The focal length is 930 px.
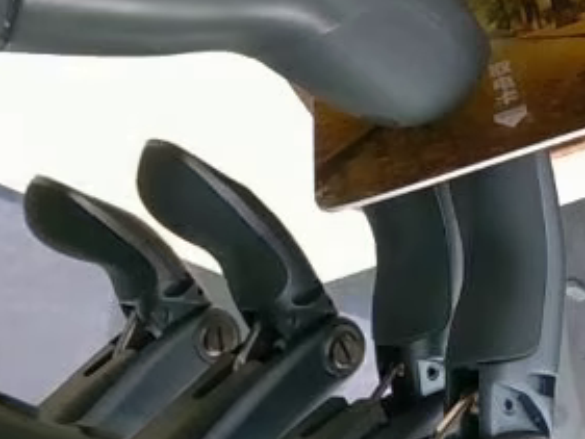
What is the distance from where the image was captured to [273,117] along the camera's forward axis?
47.1 cm

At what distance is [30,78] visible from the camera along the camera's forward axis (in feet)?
1.358

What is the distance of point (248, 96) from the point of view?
1.463 feet

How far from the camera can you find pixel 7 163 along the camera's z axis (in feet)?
1.610

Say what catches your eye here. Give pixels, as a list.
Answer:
- room key (523, 59)
